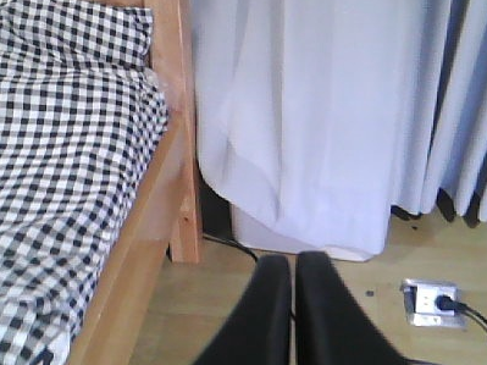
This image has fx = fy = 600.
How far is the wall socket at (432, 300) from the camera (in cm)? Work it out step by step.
True size ≈ 9.1 cm
Opposite edges: (431, 325), (434, 281)
Apparent size = √((434 - 431)² + (325 - 281)²) = 44 px
Distance = focal length × true size / apparent size = 600 × 9.1 / 44 = 124.1 cm
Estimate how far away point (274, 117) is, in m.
1.172
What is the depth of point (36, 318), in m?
0.571
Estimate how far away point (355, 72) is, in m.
1.145
